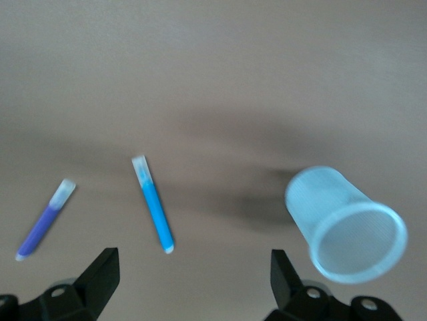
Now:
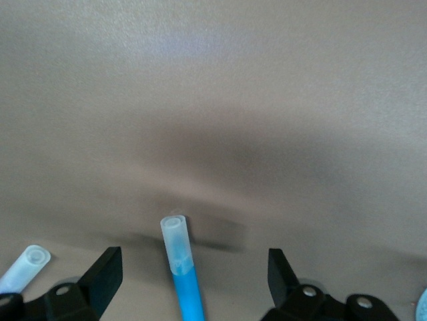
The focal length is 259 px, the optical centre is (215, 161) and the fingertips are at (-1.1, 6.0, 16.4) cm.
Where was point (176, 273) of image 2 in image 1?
[143, 187]
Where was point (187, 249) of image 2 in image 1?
[147, 173]
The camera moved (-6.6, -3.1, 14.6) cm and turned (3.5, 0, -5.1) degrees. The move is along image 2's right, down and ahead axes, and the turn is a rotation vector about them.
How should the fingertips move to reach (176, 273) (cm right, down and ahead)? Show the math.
In image 1: (143, 187)
Lens distortion: small
Without the rotation = (143, 187) rotated by (-3.5, 0, 5.1) degrees = (140, 196)
Parallax in y = 196 - 273 = -77 px
Pixels from centre = 196 - 161 = 35 px
Depth = (focal length × move down - pixels from centre × move ahead) / parallax = (259 × (-3.1) - 35 × 14.6) / (-77) = (-802.9 - 511) / (-77) = -1313.9 / (-77) = 17.1 cm
Right of the camera = (x - centre x) × depth / focal length = (176 - 215) × 17.1 / 259 = -2.6 cm
Down from the camera = (y - centre y) × depth / focal length = (273 - 161) × 17.1 / 259 = 7.4 cm
From the fingertips = (right, down, depth) - fingertips = (-2.6, 7.4, 17.1) - (-1.1, 6.0, 16.4) = (-1.5, 1.4, 0.7) cm
Between the fingers? maybe
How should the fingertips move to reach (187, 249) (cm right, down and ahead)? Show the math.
In image 1: (147, 173)
Lens distortion: small
Without the rotation = (147, 173) rotated by (-3.5, 0, 5.1) degrees = (145, 183)
Parallax in y = 183 - 249 = -66 px
Pixels from centre = 183 - 161 = 22 px
Depth = (focal length × move down - pixels from centre × move ahead) / parallax = (259 × (-3.1) - 22 × 14.6) / (-66) = (-802.9 - 321.2) / (-66) = -1124.1 / (-66) = 17.0 cm
Right of the camera = (x - centre x) × depth / focal length = (187 - 215) × 17.0 / 259 = -1.8 cm
Down from the camera = (y - centre y) × depth / focal length = (249 - 161) × 17.0 / 259 = 5.8 cm
From the fingertips = (right, down, depth) - fingertips = (-1.8, 5.8, 17.0) - (-1.1, 6.0, 16.4) = (-0.7, -0.2, 0.6) cm
Between the fingers? maybe
